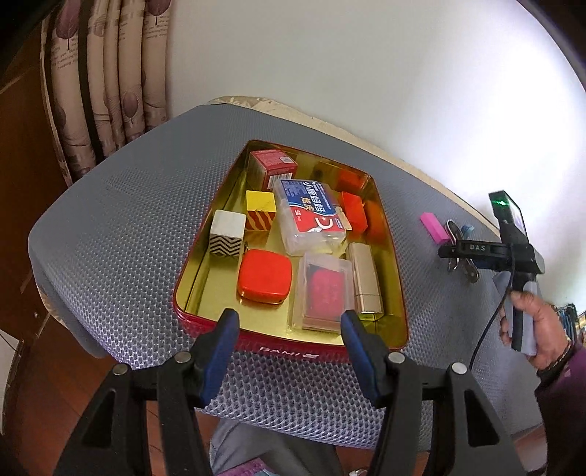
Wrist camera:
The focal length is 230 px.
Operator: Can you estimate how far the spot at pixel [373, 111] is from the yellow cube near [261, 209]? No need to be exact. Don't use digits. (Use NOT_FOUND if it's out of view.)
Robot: four hundred fifty-six millimetres
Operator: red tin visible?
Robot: yes
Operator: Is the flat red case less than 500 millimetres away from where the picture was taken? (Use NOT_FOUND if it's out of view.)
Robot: yes
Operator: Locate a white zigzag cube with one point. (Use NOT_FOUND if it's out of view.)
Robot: [227, 234]
